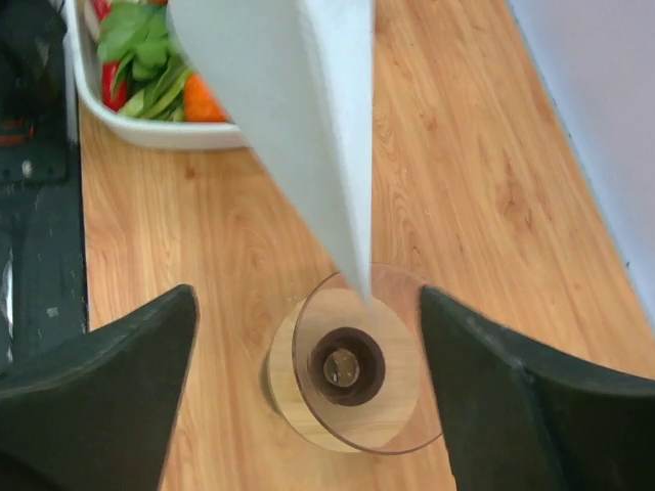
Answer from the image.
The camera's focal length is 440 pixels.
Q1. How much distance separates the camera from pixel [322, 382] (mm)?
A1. 331 mm

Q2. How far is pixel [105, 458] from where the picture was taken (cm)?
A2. 8.2 cm

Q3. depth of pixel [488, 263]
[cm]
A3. 58.2 cm

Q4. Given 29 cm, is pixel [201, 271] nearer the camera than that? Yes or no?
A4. no

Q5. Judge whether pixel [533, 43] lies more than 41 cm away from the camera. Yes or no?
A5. yes

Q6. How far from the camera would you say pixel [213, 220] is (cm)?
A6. 49.2 cm

